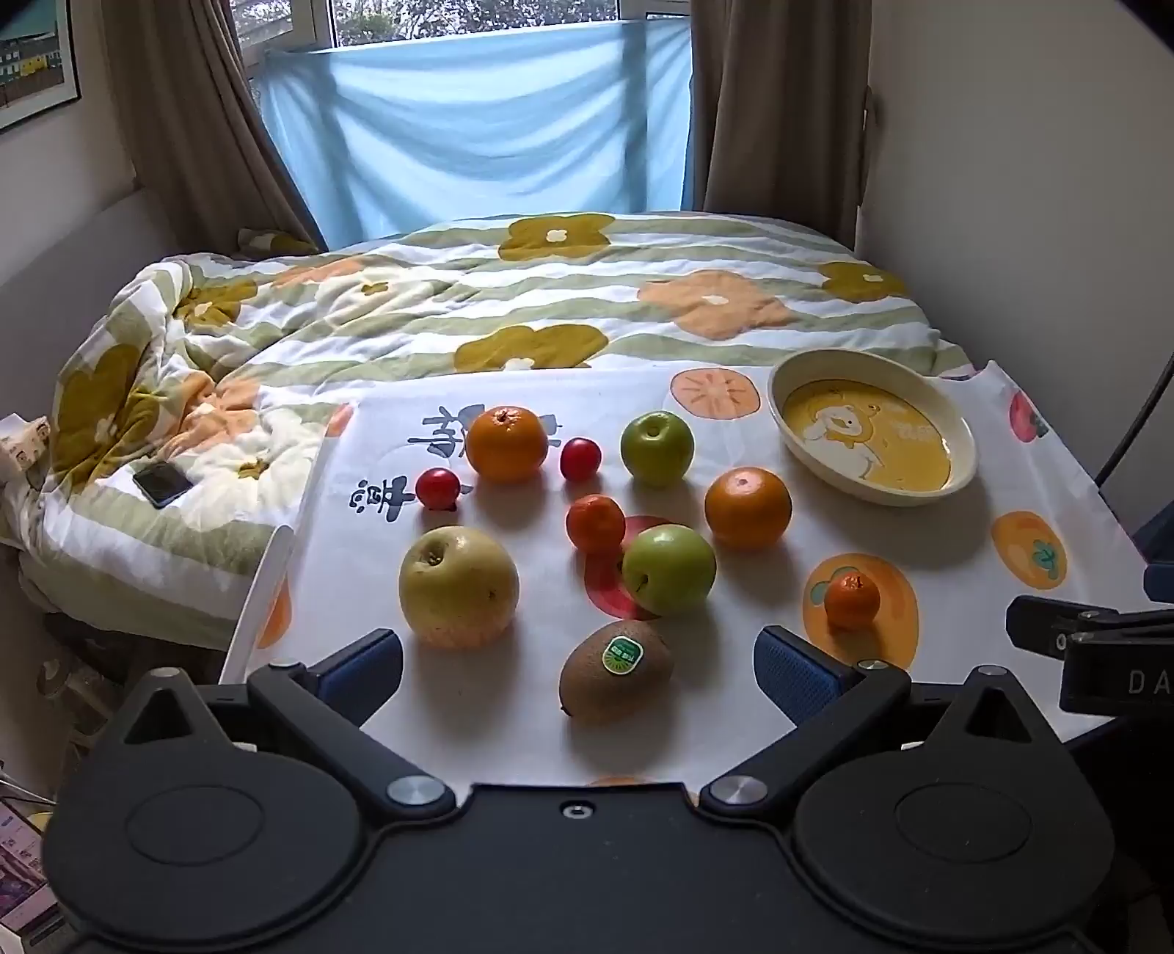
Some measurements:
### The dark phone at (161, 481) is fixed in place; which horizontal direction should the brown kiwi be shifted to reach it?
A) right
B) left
B)

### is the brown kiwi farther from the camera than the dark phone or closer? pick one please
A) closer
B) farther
A)

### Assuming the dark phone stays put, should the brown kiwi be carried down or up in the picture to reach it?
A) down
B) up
B)

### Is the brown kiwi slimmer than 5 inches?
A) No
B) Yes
B)

